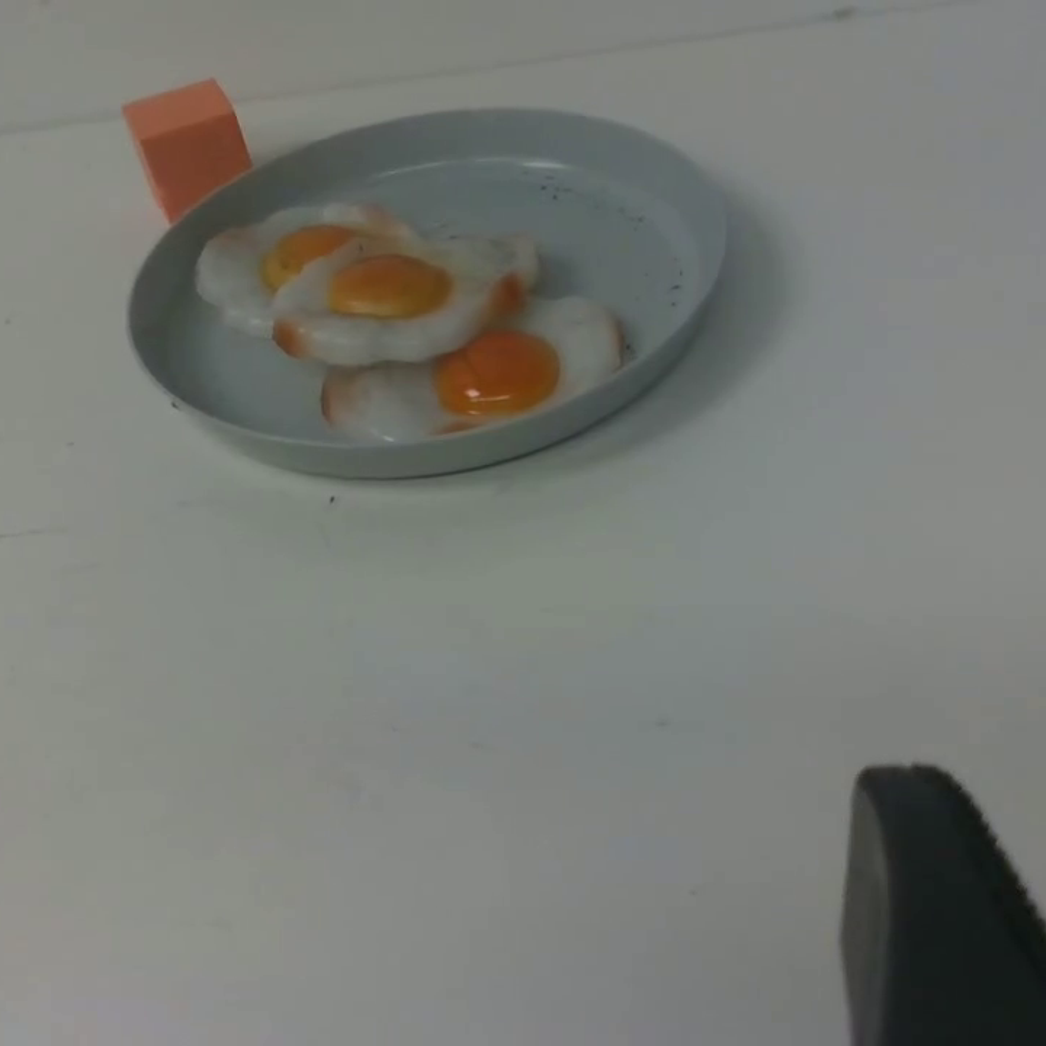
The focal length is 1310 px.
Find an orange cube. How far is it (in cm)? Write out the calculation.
Position in the image: (185, 128)
Edge pixels: (143, 165), (240, 129)
Size in pixels = √((240 − 143)² + (165 − 129)²) = 103 px
Real size ≈ 3.6 cm
Depth = focal length × real size ÷ size in pixels = 1310 × 3.6 ÷ 103 = 45.8 cm
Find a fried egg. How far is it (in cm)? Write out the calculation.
Position in the image: (546, 353)
Edge pixels: (334, 425), (618, 326)
Size in pixels = √((618 − 334)² + (425 − 326)²) = 301 px
Real size ≈ 8.9 cm
Depth = focal length × real size ÷ size in pixels = 1310 × 8.9 ÷ 301 = 38.7 cm
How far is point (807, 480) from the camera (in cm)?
34.6
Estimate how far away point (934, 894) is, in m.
0.091
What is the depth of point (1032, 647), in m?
0.298
